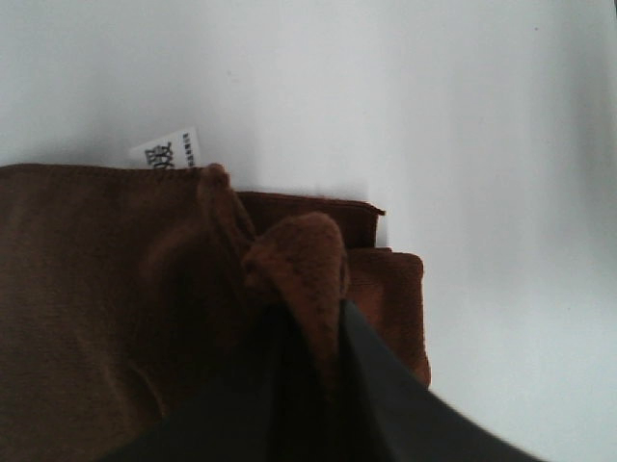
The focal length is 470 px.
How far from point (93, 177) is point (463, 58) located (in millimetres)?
235

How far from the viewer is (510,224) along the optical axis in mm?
321

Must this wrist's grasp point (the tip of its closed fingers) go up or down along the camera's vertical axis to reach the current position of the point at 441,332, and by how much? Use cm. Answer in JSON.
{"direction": "down", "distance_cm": 4.3}

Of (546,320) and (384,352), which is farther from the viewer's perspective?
(546,320)

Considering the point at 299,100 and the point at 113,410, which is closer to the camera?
the point at 113,410

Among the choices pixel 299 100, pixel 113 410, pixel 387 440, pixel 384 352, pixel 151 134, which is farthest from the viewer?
pixel 299 100

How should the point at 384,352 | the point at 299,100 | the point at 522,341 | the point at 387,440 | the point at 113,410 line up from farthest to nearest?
1. the point at 522,341
2. the point at 299,100
3. the point at 113,410
4. the point at 384,352
5. the point at 387,440

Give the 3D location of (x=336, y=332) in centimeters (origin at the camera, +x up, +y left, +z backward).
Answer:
(-2.6, -0.6, -9.9)

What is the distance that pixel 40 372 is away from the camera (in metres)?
0.15

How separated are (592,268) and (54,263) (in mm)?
361

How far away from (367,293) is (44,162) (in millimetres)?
144

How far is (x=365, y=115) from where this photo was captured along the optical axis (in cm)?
26.9

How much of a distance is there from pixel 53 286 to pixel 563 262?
0.33 meters

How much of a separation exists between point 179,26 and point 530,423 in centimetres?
32.9

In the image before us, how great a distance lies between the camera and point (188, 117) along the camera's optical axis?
8.78 inches

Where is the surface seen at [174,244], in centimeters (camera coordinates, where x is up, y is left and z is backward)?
(-1.2, 4.7, -17.0)

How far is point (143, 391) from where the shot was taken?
158mm

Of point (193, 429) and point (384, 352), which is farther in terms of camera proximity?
point (384, 352)

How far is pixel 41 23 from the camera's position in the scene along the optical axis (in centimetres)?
19.8

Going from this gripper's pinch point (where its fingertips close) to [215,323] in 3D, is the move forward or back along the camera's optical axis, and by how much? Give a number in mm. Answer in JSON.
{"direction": "forward", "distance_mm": 49}

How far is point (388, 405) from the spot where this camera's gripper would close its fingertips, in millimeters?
49

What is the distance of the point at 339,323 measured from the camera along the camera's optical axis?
0.334ft

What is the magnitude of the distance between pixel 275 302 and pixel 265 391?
38 millimetres

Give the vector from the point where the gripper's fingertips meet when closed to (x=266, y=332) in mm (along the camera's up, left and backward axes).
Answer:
(6, 8, 22)

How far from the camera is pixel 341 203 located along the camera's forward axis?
250mm

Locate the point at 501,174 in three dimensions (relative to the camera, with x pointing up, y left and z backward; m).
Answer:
(0.024, -0.130, -0.318)

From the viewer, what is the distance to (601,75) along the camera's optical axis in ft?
1.21
